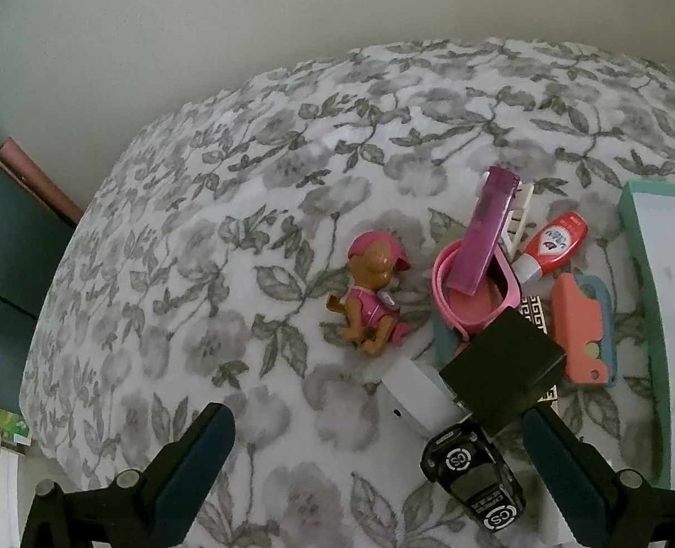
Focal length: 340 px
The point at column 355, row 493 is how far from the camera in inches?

That's 7.0 inches.

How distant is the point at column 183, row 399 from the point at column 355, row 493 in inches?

roughly 6.6 inches

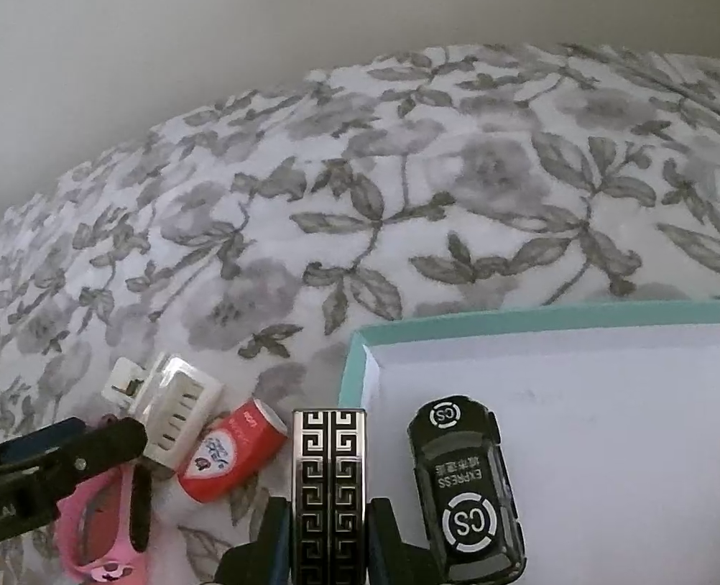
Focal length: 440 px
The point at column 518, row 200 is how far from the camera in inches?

That's 9.2 inches.

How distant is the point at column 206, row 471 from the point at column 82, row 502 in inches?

roughly 2.9 inches

